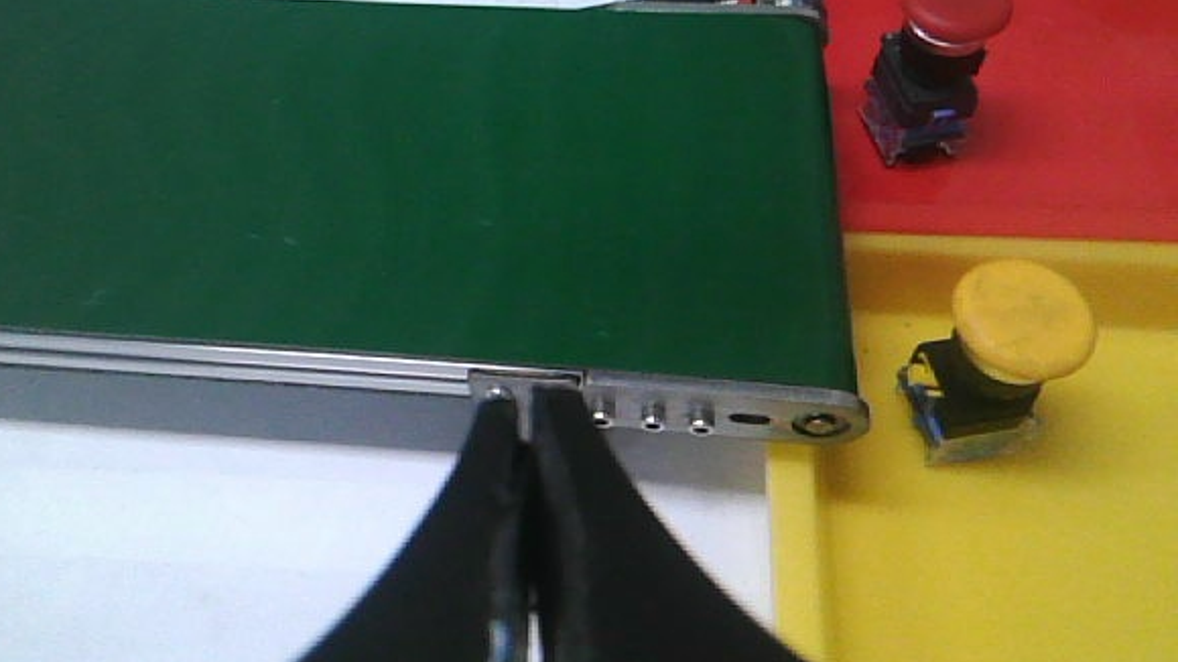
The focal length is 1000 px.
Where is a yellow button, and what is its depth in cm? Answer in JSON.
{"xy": [1026, 325], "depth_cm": 28.0}
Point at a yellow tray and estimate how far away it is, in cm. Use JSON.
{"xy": [1004, 583], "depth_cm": 31.1}
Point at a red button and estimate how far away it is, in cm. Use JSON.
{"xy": [955, 1], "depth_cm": 35.5}
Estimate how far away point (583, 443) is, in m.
0.098
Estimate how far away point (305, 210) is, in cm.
32.7
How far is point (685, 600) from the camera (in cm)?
7.3
